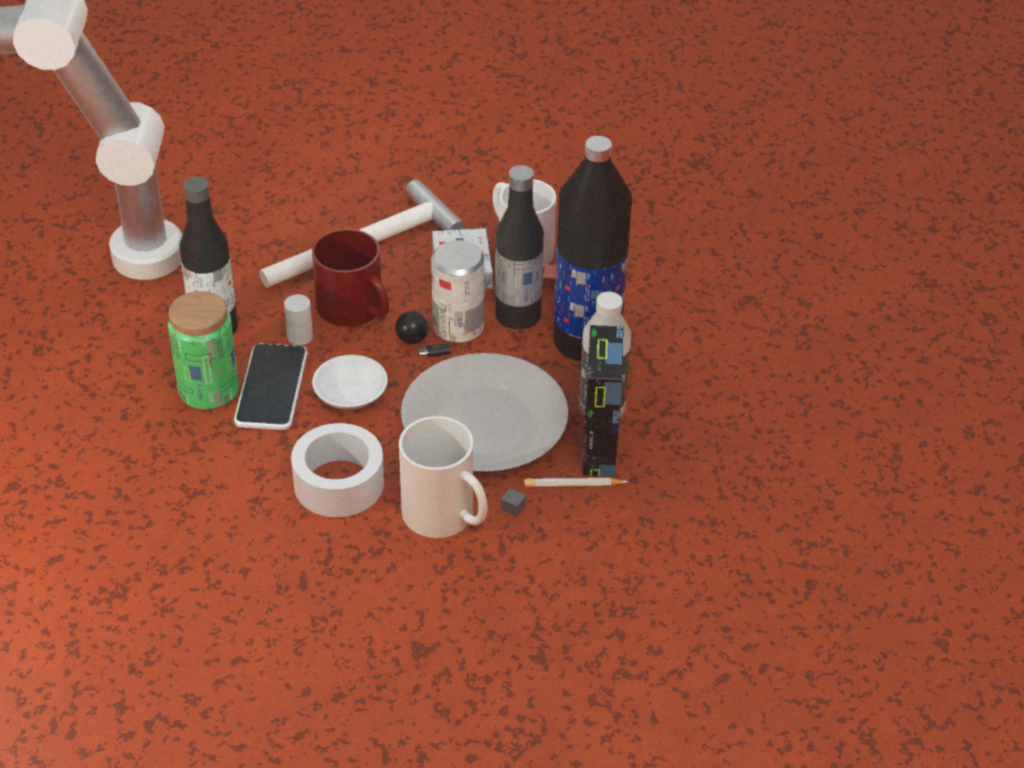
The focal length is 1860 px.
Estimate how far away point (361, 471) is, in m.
2.156
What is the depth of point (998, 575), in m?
2.119
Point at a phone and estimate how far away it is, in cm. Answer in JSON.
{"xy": [271, 386], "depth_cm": 231.2}
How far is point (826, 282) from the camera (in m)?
2.480
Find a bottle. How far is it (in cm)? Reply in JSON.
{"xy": [589, 244], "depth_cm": 222.8}
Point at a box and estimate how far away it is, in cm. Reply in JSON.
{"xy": [603, 400], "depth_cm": 213.2}
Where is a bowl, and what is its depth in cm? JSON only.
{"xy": [350, 381], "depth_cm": 232.6}
